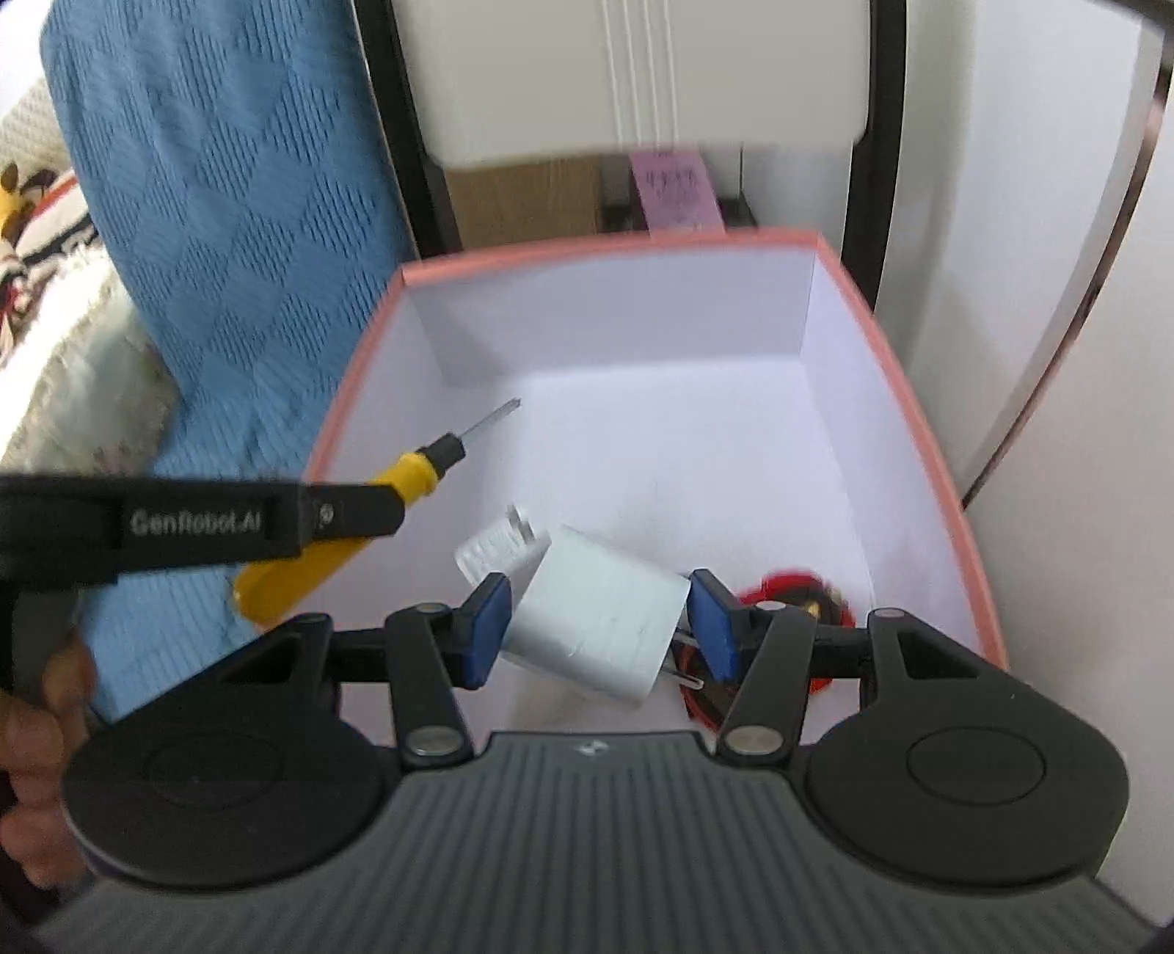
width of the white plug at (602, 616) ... 3.8cm
